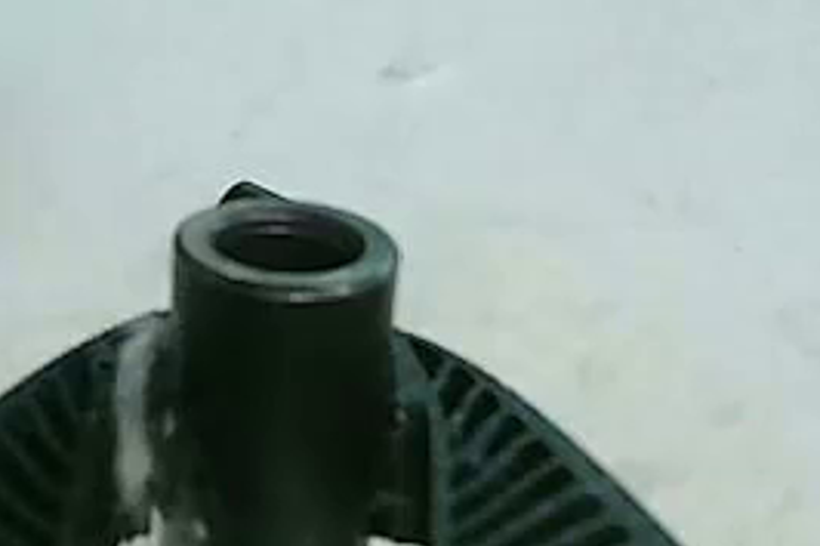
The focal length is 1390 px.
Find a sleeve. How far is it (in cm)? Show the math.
Pixel: (282, 411)
Endpoints: (119, 416), (393, 429)
Apparent size = √((393 - 119)² + (429 - 416)²) = 274 px
True size ≈ 2.5 cm
Depth = focal length · true size / apparent size = 1390 · 2.5 / 274 = 12.7 cm
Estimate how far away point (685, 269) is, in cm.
29.7
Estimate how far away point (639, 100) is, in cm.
34.5
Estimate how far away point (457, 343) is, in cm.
27.9
